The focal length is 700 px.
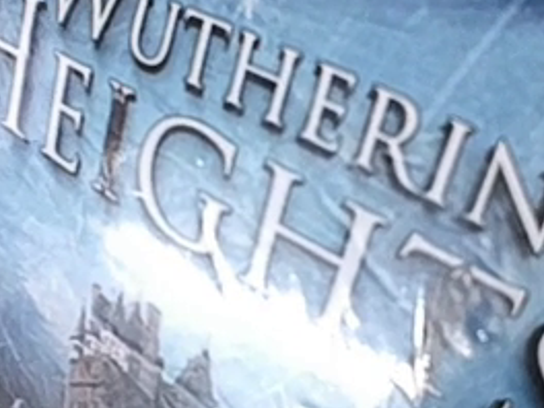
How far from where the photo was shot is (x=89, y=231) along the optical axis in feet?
0.35

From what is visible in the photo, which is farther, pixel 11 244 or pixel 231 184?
pixel 11 244

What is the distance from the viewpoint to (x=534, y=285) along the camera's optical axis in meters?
0.07

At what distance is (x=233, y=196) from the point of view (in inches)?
3.42

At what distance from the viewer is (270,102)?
8.1 centimetres

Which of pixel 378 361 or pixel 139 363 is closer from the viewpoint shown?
pixel 378 361

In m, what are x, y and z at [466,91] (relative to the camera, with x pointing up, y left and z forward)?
(0.011, -0.019, 0.067)

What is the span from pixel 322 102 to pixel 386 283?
2.1cm

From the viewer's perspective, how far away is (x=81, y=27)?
3.90 inches

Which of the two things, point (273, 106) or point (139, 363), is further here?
point (139, 363)

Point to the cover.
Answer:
(425,149)

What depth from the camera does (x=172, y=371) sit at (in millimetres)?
100

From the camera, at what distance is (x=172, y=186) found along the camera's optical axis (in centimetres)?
9.3

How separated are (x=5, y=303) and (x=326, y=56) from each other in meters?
0.08

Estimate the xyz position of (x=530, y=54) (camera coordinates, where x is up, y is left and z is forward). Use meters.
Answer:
(0.014, -0.024, 0.062)

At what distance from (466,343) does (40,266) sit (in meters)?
0.07

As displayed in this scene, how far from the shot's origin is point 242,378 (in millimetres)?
92
